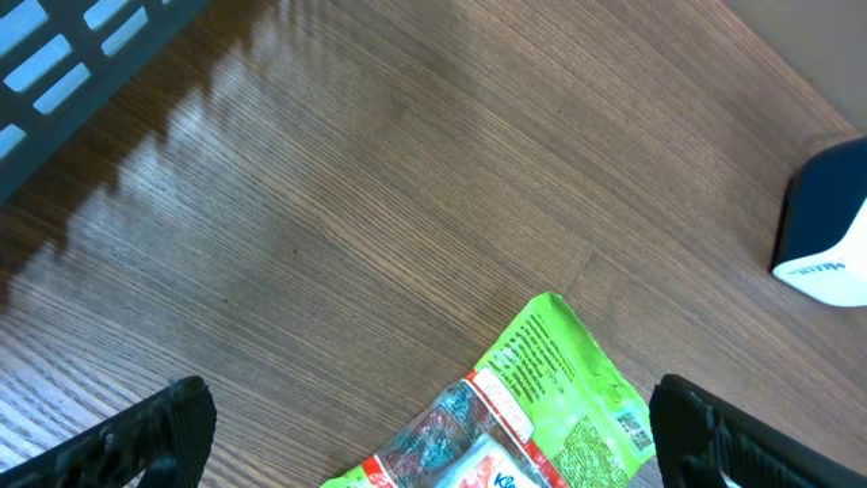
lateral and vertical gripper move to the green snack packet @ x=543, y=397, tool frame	7 cm right, 12 cm down.
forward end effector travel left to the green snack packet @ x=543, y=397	12 cm.
